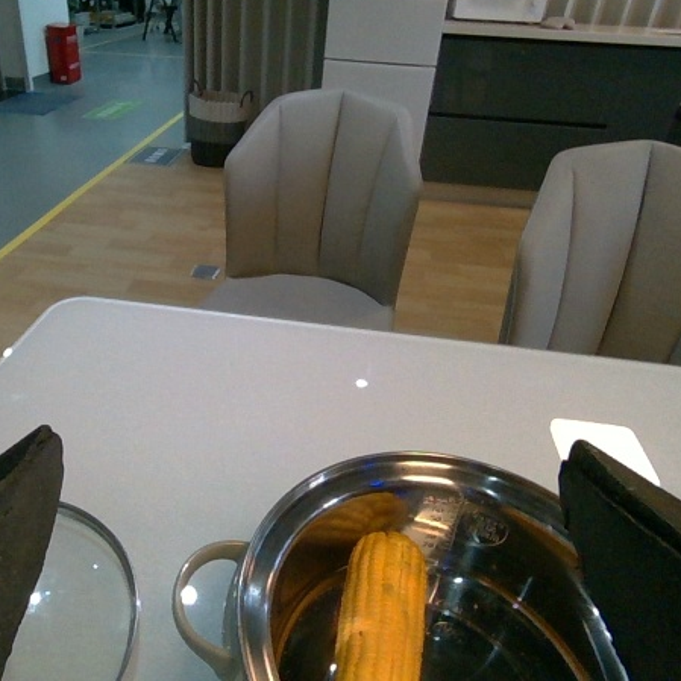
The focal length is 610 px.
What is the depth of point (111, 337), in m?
0.795
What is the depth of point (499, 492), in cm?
37.8
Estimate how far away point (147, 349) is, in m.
0.772
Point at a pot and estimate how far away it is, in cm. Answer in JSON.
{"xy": [513, 613], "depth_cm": 38.4}
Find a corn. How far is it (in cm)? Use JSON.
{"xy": [384, 596], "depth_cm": 35.9}
